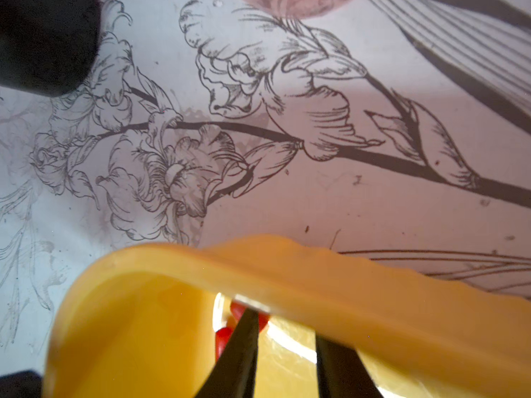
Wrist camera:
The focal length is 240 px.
[request] need to line up on the glossy black vase, how much each way
Report lengths in cm. No need to be exact.
[reply] 15 cm left, 10 cm up
[request] what depth is the glossy black vase at
Report lengths in cm. No need to be exact.
[reply] 13 cm
